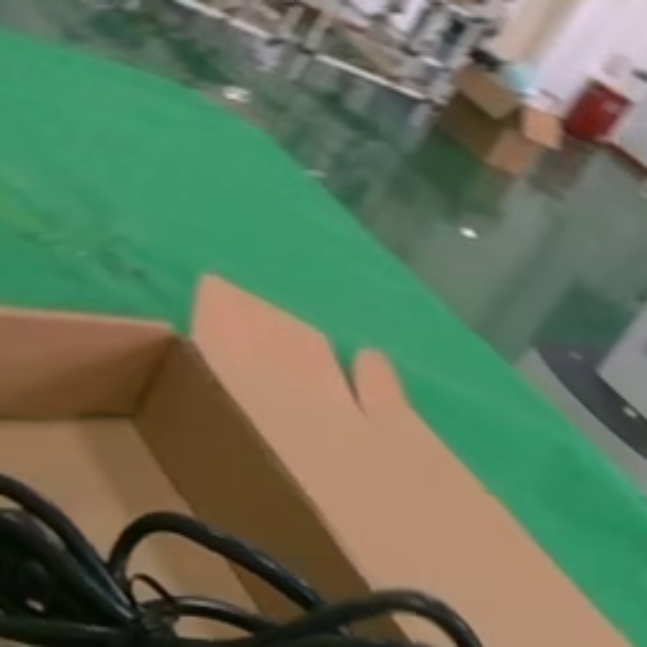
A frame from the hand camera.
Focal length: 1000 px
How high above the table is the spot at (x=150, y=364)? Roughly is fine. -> roughly 0.03 metres
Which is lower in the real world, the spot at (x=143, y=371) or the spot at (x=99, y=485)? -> the spot at (x=99, y=485)
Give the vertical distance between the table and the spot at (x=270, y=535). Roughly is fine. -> roughly 0.03 metres
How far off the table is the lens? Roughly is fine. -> roughly 0.27 metres
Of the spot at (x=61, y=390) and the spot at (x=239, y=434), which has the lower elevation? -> the spot at (x=61, y=390)
